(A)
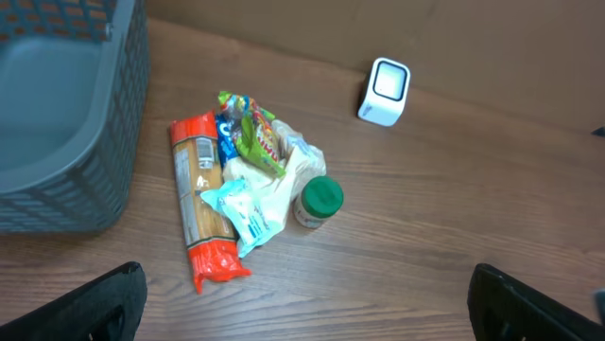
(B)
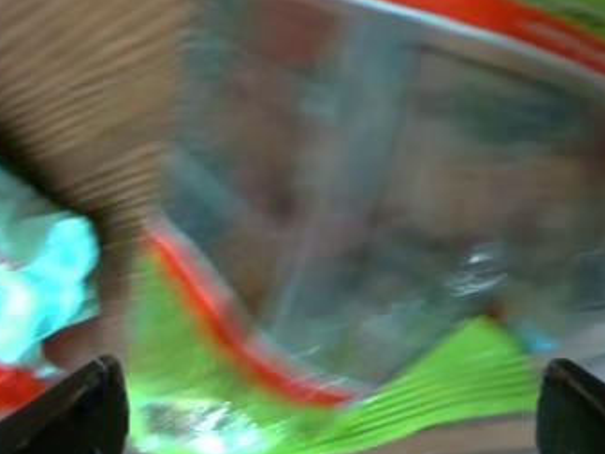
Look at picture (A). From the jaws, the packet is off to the left as seen in the photo.
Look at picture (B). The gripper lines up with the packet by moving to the right.
